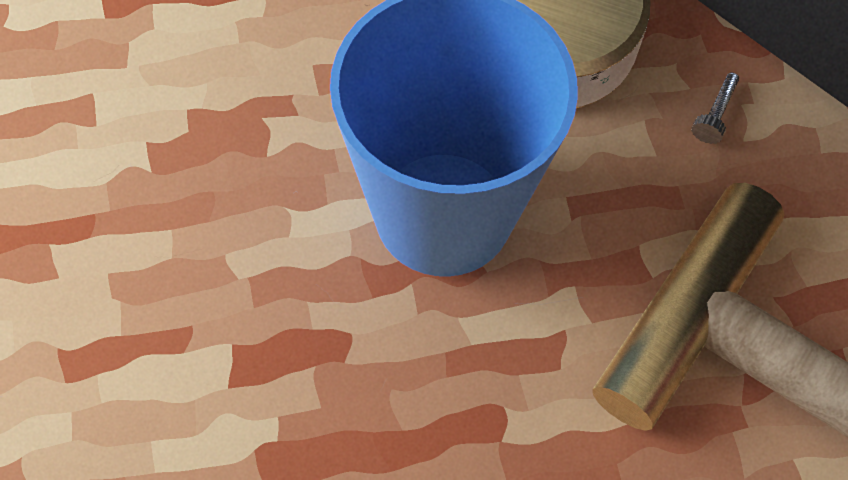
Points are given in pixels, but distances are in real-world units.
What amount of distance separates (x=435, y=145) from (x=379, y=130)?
0.040 m

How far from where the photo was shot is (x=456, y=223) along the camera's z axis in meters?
0.363

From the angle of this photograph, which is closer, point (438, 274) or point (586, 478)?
point (586, 478)

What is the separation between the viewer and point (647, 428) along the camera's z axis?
393mm

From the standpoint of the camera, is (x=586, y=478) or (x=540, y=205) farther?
(x=540, y=205)

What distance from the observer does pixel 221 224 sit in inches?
17.26

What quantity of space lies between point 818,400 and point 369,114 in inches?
8.08

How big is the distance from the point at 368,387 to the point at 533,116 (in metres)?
0.126

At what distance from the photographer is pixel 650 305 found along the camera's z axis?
1.339 feet

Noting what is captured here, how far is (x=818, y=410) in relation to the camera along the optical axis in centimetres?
39.2

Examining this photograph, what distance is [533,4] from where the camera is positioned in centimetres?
44.7

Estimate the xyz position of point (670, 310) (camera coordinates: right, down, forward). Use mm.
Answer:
(97, 28, 398)

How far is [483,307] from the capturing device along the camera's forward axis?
1.392 feet

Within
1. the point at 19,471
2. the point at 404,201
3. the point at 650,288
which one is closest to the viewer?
the point at 404,201

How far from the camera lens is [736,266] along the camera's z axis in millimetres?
407

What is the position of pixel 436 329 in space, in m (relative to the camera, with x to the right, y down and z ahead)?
(0.005, 0.037, 0.420)

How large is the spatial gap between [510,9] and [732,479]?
0.200 meters
